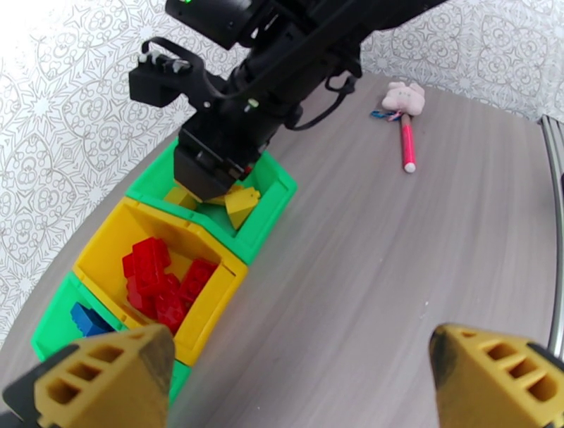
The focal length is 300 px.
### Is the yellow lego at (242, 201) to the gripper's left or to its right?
Should be left.

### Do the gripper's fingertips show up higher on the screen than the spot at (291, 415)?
Yes.

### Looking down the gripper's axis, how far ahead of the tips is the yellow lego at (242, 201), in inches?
The yellow lego at (242, 201): 10.0 inches.

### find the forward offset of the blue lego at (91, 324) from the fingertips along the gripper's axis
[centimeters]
About 9.2 centimeters.

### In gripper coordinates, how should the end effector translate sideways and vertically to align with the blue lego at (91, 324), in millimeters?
In gripper coordinates, pointing the fingers straight at the blue lego at (91, 324) calls for a shift of 220 millimeters left and 138 millimeters down.

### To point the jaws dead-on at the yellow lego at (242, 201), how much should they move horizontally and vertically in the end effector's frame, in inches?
The gripper should go 2.5 inches left and 2.9 inches down.

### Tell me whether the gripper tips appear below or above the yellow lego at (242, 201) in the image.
The gripper tips appear below the yellow lego at (242, 201) in the image.

